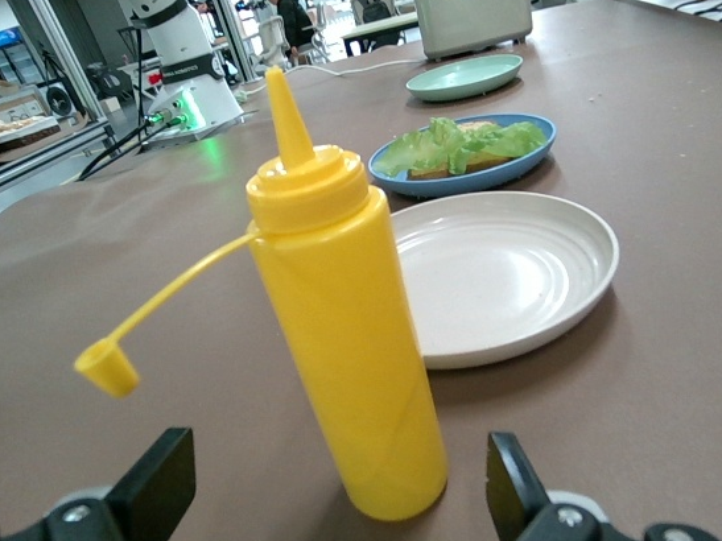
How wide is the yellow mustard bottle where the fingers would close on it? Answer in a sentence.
The estimated width of the yellow mustard bottle is 4.3 cm.
